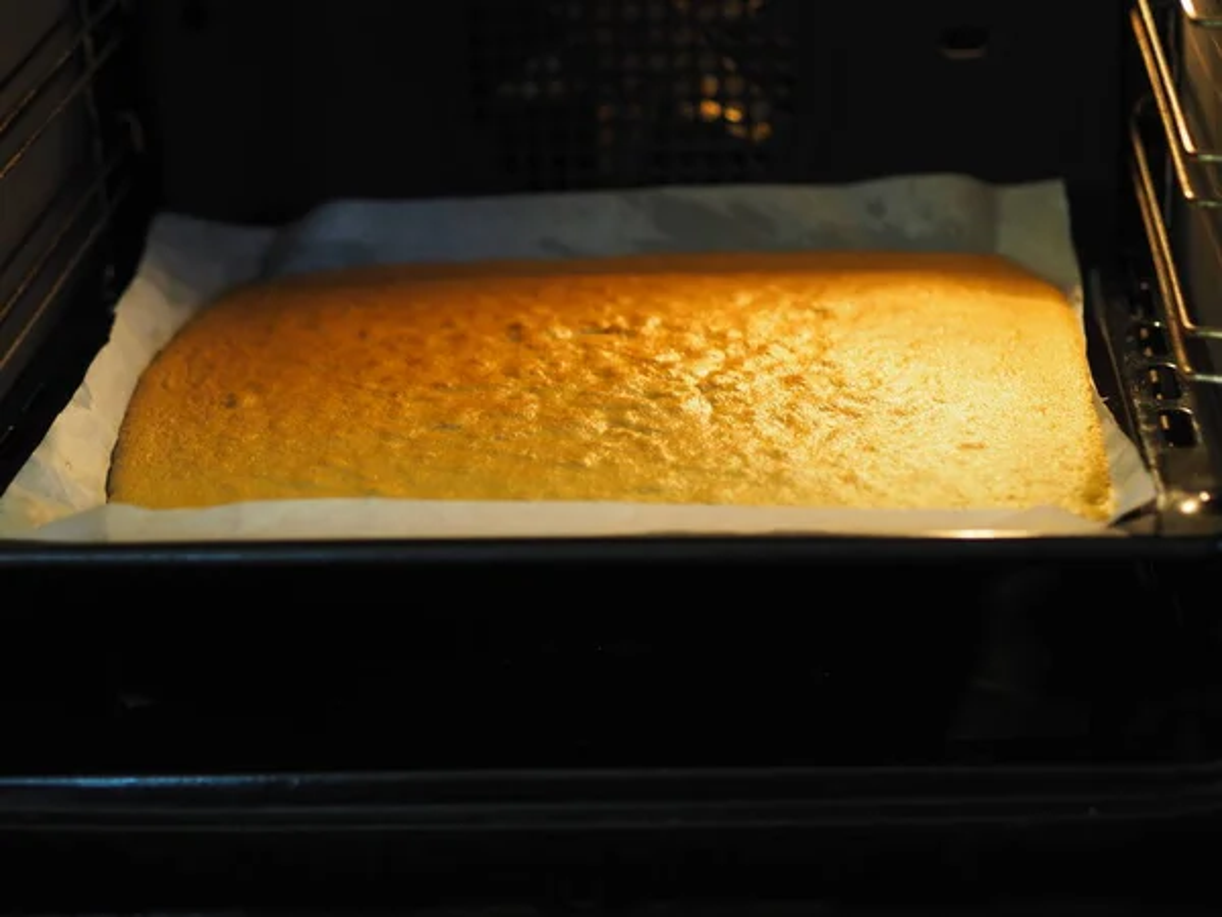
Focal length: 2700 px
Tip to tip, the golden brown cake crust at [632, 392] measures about 37 cm.
